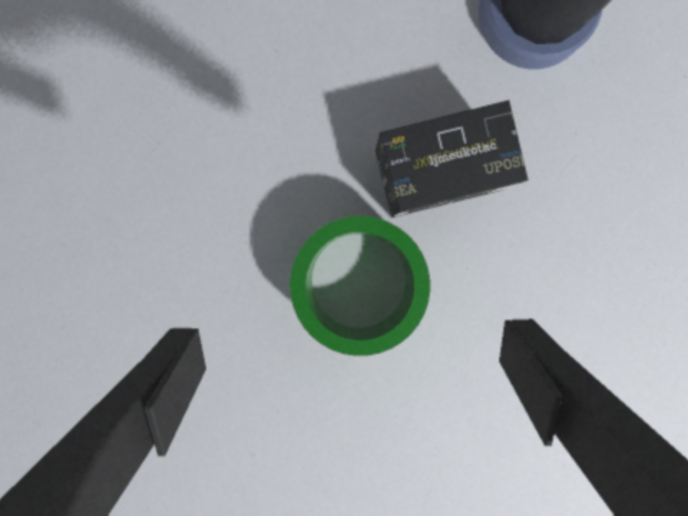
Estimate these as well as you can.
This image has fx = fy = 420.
| distance from camera to the spot at pixel column 466, row 300 (cm) | 33.9 |
| range the box at column 450, row 158 to the spot at pixel column 260, row 242 (cm) | 16.2 |
| the spot at pixel column 55, row 220 distance to camera (cm) | 34.2 |
| the box at column 450, row 158 depth value (cm) | 28.0 |
| the spot at pixel column 555, row 63 ↔ the spot at pixel column 55, row 220 distance (cm) | 42.0 |
| the spot at pixel column 73, row 356 to the spot at pixel column 35, row 240 dist (cm) | 9.9 |
